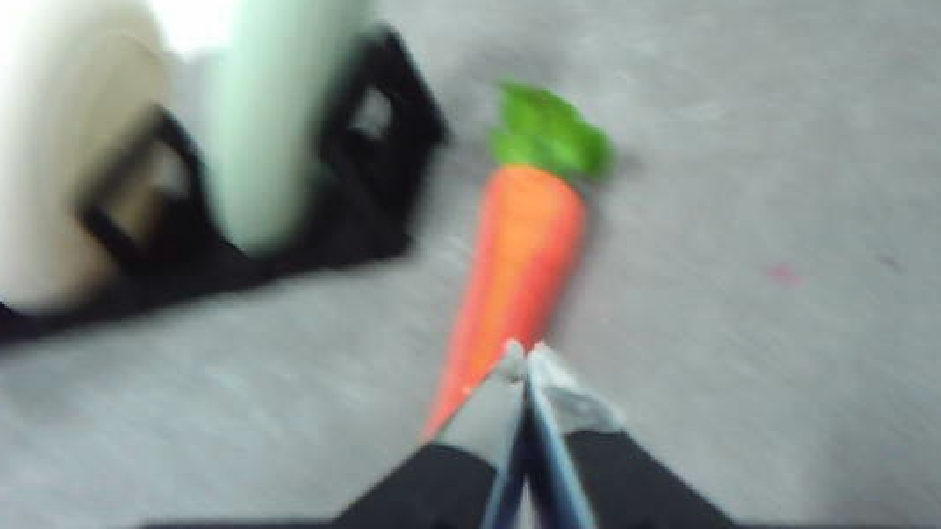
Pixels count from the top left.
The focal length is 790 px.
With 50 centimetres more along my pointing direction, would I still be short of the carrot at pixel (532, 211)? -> No.
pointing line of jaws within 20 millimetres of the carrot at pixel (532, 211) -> No.
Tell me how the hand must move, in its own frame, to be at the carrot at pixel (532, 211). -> Right by 0.2 centimetres / down by 4.5 centimetres / forward by 19.5 centimetres.
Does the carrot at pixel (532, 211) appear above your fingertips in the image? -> Yes.
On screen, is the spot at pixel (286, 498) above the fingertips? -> No.
